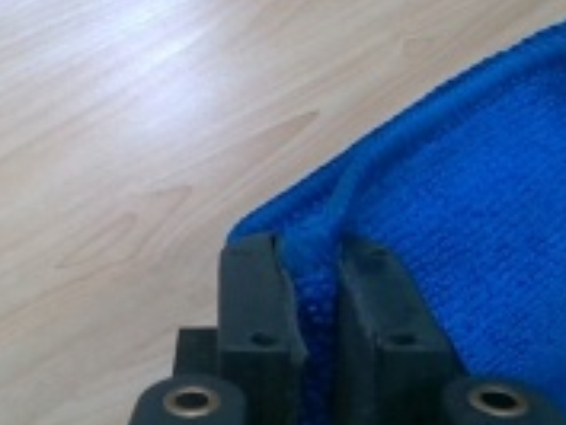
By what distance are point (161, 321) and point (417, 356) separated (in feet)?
0.555

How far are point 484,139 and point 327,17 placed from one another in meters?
0.248

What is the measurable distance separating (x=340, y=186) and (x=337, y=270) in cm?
1.8

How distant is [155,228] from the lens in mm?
260

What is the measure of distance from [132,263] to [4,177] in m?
0.070

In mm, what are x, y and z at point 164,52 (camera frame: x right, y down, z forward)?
(-57, -77, 334)

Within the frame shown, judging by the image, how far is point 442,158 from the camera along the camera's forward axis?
0.408 feet

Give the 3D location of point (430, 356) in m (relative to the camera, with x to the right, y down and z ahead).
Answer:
(0.016, 0.015, 0.074)

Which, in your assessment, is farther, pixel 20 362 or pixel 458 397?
pixel 20 362

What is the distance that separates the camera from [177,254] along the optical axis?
0.828 ft

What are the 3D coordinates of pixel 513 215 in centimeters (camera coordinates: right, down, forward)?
(4.2, 0.1, 13.0)

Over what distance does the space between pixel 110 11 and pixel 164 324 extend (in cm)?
19.3

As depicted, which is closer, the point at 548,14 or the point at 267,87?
the point at 267,87

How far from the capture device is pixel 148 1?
36.2cm

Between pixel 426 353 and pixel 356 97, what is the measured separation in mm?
256

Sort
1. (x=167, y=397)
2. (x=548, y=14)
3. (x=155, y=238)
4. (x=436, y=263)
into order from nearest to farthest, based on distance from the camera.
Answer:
(x=167, y=397)
(x=436, y=263)
(x=155, y=238)
(x=548, y=14)

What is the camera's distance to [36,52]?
32.7 centimetres

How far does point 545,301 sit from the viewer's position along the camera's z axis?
0.431ft

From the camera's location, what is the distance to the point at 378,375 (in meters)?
0.075

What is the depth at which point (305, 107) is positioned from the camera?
31.3 centimetres

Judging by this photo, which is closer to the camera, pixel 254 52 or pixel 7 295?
pixel 7 295

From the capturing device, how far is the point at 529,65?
134 millimetres

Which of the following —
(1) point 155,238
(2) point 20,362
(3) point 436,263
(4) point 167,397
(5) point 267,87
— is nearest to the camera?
(4) point 167,397
